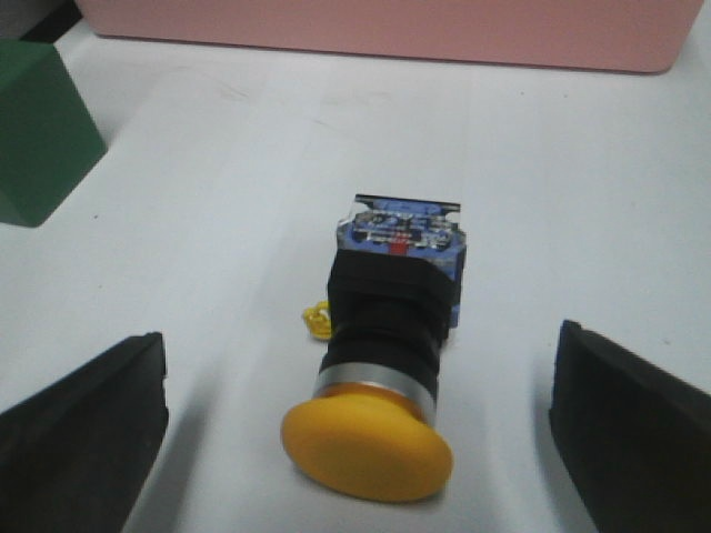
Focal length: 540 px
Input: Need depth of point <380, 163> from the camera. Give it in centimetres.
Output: 22.2 centimetres
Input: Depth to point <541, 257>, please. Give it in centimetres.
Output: 18.5 centimetres
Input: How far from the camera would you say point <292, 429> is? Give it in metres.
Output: 0.121 metres
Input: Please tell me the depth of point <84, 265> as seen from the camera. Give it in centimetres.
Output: 19.3 centimetres
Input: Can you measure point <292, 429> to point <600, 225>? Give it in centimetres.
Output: 13.2 centimetres
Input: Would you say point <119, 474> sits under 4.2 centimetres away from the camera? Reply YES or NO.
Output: NO
